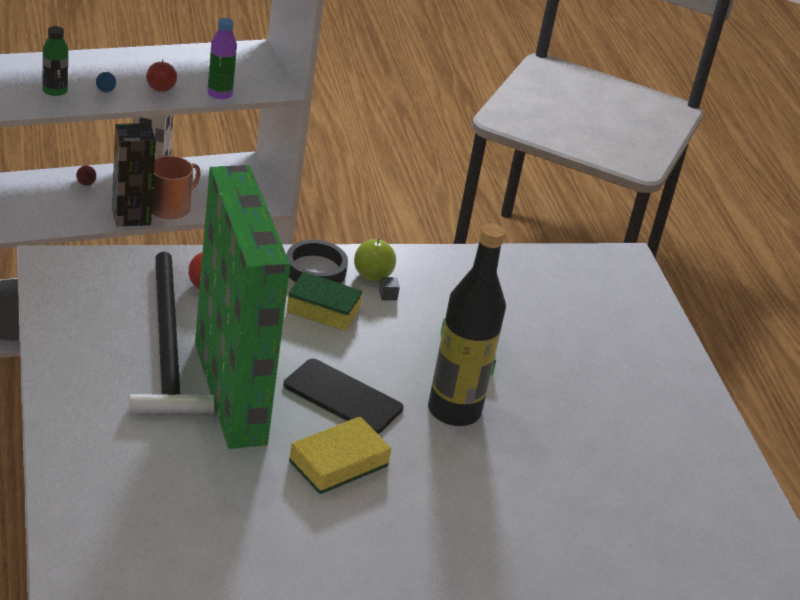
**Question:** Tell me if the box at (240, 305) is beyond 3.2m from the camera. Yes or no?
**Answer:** No.

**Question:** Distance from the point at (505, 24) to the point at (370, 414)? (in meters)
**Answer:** Looks like 2.95m.

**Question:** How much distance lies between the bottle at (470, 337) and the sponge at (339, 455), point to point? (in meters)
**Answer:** Around 0.23m, point to point.

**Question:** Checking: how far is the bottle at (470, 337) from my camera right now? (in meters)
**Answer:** The bottle at (470, 337) sits about 2.09m away.

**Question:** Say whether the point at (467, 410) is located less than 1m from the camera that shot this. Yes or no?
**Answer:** No.

